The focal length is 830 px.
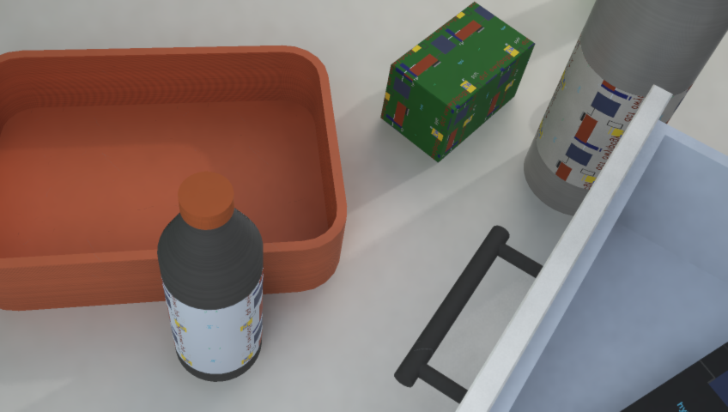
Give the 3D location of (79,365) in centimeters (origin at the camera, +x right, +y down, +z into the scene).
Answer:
(-20.2, 11.3, 59.4)

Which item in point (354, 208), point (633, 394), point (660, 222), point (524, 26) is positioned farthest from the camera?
point (524, 26)

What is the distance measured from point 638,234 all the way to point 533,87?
0.901ft

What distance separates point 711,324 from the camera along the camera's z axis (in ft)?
1.694

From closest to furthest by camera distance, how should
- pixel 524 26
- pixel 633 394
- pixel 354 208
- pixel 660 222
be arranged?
pixel 633 394
pixel 660 222
pixel 354 208
pixel 524 26

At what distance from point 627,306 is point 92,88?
1.511ft

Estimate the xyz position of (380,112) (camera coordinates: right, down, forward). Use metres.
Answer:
(0.015, -0.084, 0.752)

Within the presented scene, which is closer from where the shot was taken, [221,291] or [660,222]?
[221,291]

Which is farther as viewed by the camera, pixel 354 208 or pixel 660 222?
pixel 354 208

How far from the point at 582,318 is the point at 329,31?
1.345 feet

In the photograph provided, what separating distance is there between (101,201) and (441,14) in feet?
1.245

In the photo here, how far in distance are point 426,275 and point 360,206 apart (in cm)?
8.2

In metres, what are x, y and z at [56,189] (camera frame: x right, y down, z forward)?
(-0.246, -0.013, 0.668)

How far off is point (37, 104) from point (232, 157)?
0.171 m

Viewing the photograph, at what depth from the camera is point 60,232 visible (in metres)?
0.647

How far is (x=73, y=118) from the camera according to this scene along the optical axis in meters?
0.708

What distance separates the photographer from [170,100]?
725 mm

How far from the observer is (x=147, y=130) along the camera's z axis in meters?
0.709

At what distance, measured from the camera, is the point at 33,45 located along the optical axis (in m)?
0.750

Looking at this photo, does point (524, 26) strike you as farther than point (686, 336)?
Yes

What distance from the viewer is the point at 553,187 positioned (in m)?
0.695

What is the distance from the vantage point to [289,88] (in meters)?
0.730

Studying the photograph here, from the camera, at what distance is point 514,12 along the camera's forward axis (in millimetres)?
843
